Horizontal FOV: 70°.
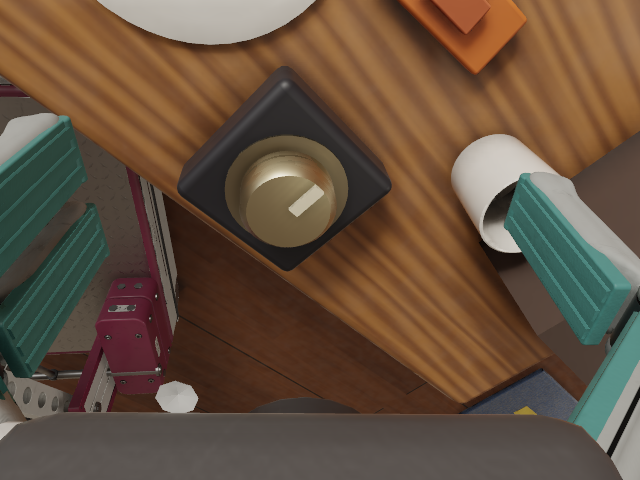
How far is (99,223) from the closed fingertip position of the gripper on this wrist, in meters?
0.061

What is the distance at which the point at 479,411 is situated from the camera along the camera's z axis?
2140 mm

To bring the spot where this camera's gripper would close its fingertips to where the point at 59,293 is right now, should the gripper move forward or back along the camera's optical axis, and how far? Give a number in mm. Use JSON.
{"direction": "back", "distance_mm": 19}

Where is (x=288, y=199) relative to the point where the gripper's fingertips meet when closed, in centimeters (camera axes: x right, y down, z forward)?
(-2.2, -2.1, 25.5)

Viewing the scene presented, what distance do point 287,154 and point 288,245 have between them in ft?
0.269

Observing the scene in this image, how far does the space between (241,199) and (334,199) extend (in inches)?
3.16

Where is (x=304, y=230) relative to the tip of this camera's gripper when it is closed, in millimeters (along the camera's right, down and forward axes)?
(-10, 5, 276)

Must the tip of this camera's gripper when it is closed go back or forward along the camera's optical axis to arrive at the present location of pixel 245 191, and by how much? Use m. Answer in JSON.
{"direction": "forward", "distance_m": 0.255}

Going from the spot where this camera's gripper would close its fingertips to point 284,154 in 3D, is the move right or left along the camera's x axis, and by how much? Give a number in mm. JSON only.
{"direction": "left", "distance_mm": 26}

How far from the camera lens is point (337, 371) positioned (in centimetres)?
190.8

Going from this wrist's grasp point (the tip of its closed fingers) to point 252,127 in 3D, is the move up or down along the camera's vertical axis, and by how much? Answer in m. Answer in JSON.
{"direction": "up", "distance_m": 0.082}

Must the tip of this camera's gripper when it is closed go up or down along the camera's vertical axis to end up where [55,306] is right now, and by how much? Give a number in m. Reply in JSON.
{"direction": "down", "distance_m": 0.029}

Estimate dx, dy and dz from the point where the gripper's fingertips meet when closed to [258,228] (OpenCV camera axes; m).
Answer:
(-0.050, 0.003, 0.271)

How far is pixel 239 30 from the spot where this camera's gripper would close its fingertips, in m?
0.308

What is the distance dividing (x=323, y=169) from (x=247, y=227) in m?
0.085

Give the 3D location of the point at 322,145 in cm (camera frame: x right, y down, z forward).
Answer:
(0.2, -8.2, 40.0)

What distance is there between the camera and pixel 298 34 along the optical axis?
1.310 feet

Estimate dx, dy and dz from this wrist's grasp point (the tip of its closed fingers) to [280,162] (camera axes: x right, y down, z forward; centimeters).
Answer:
(-2.9, -5.2, 25.0)

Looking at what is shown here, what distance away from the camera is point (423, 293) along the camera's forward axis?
598 mm

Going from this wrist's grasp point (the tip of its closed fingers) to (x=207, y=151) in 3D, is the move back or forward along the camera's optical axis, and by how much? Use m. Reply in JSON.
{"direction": "forward", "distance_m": 0.277}
